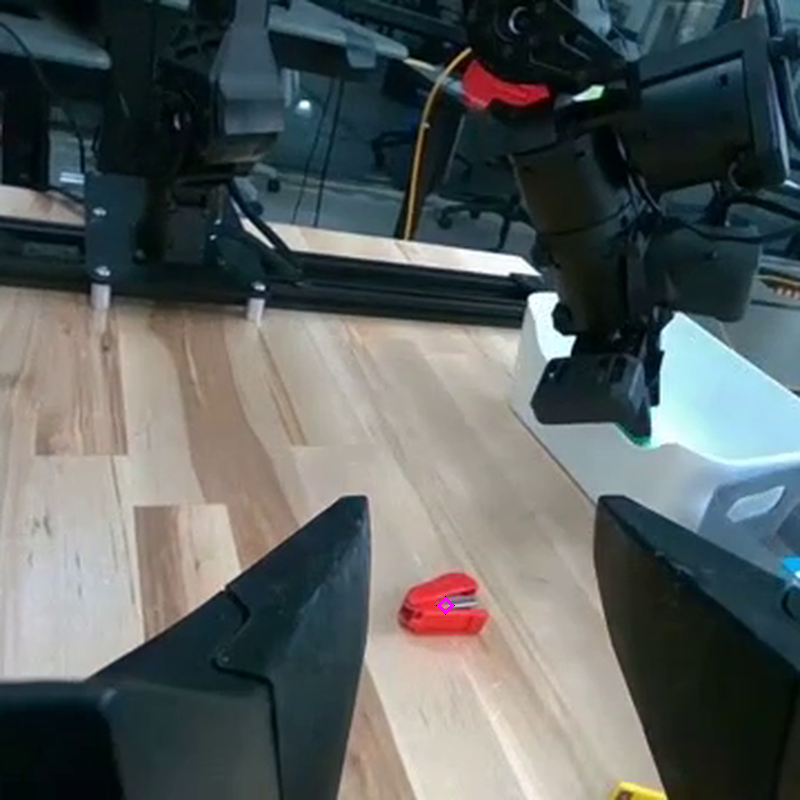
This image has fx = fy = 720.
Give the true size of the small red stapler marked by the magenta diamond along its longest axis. about 4.0 centimeters
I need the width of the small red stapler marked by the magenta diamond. about 2.7 centimeters
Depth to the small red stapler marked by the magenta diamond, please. about 33.2 centimeters
